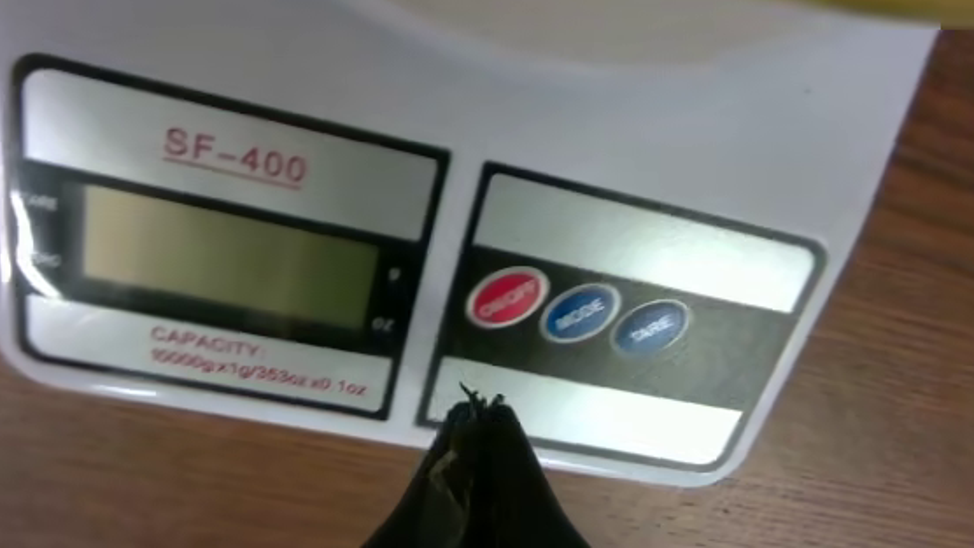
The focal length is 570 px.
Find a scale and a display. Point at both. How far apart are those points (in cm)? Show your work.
Scale: at (345, 212), depth: about 9.9 cm
Display: at (167, 247), depth: about 9.9 cm
Difference in the image plane: about 3.2 cm
Depth difference = 9.9 - 9.9 = 0.0 cm
Total distance = sqrt(difference in the image plane^2 + depth difference^2) = sqrt(3.2^2 + 0.0^2) = 3.2 cm
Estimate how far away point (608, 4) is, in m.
0.083
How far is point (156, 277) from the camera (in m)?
0.101
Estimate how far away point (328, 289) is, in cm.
10.4
